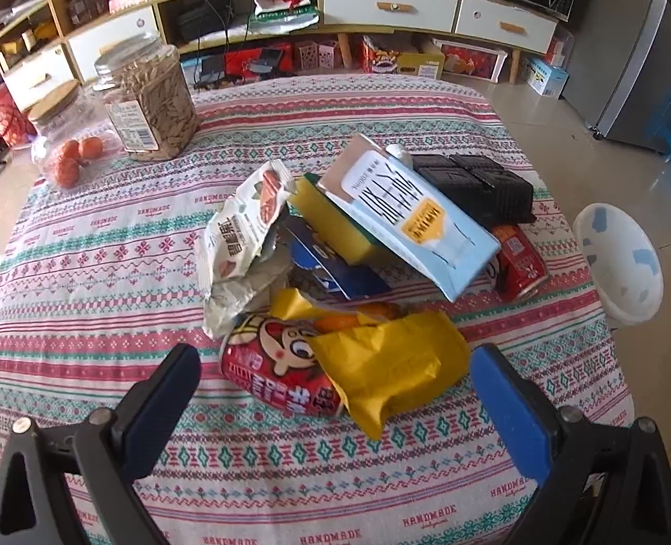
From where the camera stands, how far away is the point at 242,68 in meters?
0.887

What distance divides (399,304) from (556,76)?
1472 millimetres

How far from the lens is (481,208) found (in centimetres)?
23.3

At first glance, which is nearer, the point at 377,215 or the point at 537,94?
the point at 377,215

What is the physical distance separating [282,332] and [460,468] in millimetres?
163

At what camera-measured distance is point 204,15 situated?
72.4 cm

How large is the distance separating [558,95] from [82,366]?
176.4 centimetres

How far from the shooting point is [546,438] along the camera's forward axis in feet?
0.194

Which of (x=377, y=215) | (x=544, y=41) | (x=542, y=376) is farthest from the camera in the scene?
(x=544, y=41)

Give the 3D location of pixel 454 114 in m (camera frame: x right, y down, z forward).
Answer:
(0.167, -0.219, 0.389)

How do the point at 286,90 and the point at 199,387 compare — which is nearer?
the point at 199,387

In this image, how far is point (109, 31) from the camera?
628mm

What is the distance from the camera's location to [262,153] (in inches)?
13.43

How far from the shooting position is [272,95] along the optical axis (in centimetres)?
39.7

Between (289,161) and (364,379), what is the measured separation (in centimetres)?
25.0

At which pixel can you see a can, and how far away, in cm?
[275, 372], 18.7 cm

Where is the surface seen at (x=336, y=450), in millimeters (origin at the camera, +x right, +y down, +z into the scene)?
(1, 125, 201)

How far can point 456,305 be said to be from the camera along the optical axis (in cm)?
25.7
